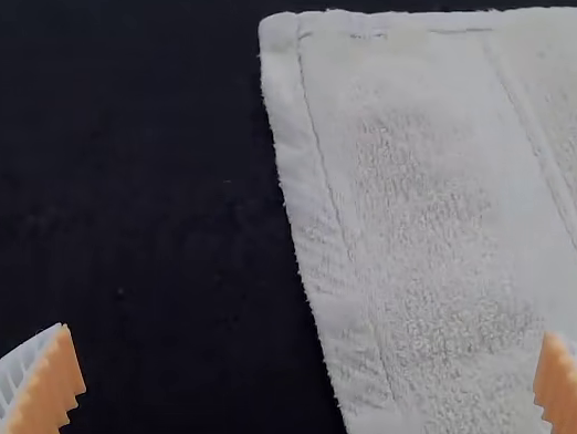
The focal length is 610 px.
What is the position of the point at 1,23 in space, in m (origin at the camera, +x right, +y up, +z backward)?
(-0.115, 0.078, -0.205)

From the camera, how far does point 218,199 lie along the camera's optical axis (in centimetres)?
17.4

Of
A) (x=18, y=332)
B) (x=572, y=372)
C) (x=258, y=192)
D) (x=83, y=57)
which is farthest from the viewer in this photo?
(x=83, y=57)

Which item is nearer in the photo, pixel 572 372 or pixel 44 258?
pixel 572 372

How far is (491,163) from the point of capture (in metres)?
0.182

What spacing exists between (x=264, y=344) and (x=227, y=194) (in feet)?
0.148

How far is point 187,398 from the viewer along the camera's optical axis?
149mm

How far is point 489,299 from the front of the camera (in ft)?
0.532

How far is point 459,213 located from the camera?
0.174m

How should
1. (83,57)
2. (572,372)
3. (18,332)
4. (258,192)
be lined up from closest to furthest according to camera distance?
(572,372)
(18,332)
(258,192)
(83,57)

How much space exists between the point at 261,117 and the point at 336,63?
33 millimetres

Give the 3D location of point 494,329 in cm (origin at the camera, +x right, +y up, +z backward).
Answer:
(5.7, -3.1, -15.9)

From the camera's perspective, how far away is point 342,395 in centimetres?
15.0

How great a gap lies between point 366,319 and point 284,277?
2.5cm

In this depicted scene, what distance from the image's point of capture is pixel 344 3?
0.211 metres

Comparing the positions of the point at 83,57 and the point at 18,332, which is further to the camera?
the point at 83,57

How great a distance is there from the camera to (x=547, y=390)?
0.379ft

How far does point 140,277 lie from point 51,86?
0.079 metres

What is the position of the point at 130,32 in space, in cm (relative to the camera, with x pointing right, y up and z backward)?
(-5.6, 6.6, -20.1)

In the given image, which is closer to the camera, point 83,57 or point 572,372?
point 572,372

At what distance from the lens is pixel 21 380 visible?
10.4 cm

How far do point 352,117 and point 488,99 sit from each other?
1.91 inches

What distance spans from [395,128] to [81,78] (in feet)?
0.348
